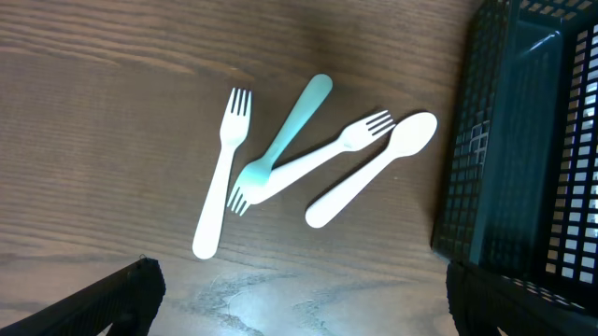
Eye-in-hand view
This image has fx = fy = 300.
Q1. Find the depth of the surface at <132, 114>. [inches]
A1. 11.5 in

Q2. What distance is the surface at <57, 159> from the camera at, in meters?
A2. 0.283 m

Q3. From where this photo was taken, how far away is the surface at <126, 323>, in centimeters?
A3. 8.2 cm

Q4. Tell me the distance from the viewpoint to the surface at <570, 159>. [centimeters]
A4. 28.5 cm

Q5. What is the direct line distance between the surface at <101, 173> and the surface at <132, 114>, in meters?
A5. 0.063 m

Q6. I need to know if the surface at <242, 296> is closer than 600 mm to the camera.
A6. Yes

